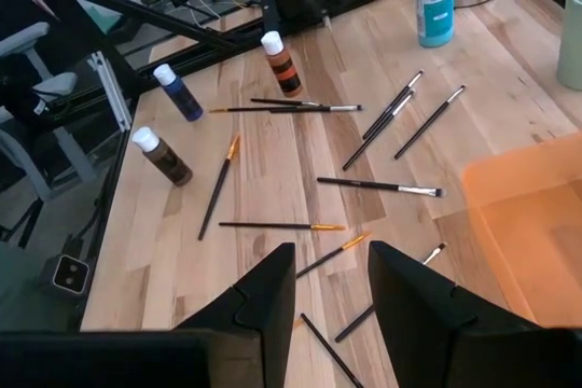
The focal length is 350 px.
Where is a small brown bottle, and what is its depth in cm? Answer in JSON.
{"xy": [157, 151], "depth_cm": 46.5}
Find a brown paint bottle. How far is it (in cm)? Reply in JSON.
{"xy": [279, 58], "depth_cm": 50.8}
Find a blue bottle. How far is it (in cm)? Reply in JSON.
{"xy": [428, 30], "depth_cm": 50.3}
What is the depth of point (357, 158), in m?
0.448
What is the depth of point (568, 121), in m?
0.383
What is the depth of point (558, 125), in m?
0.384
